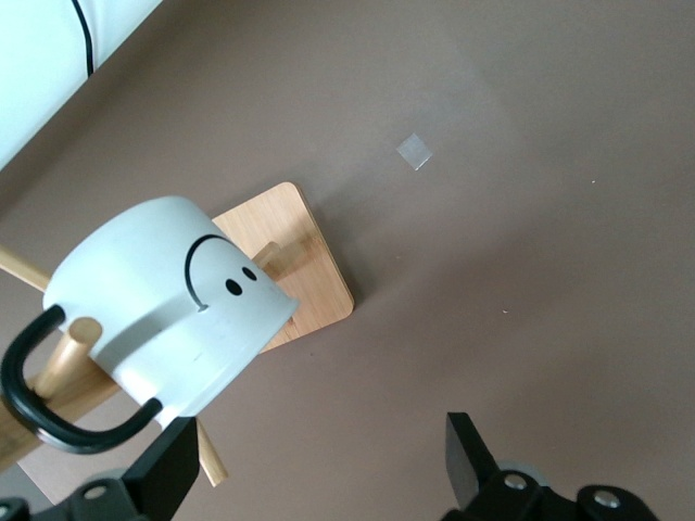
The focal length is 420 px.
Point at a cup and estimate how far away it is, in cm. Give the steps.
Position in the image: (185, 308)
Edge pixels: (59, 266), (205, 405)
Apparent size = √((205 − 59)² + (405 − 266)²) = 202 px
True size ≈ 9.0 cm
Distance from the camera = focal length × true size ÷ apparent size = 420 × 9.0 ÷ 202 = 18.7 cm
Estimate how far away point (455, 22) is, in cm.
39.9
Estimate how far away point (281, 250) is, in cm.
46.1
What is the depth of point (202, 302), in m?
0.187
